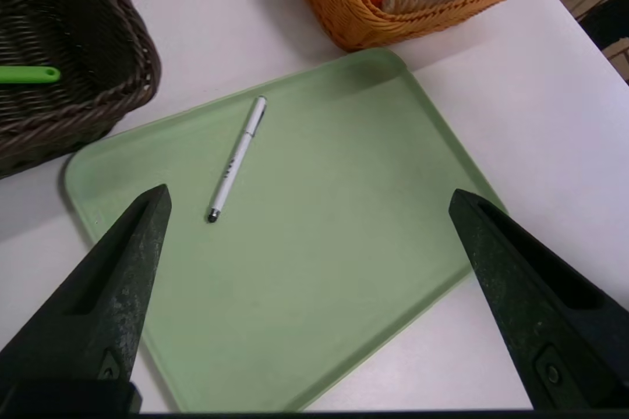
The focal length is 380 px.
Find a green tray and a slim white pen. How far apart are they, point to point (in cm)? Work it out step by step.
Green tray: at (292, 284), depth ≈ 32.7 cm
Slim white pen: at (258, 108), depth ≈ 36.8 cm
Difference in the image plane ≈ 16.7 cm
Depth difference = 36.8 − 32.7 = 4.1 cm
Distance = √(difference in the image plane² + depth difference²) = √(16.7² + 4.1²) = 17.2 cm
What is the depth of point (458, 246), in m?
0.39
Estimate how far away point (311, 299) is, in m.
0.33
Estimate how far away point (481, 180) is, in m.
0.42
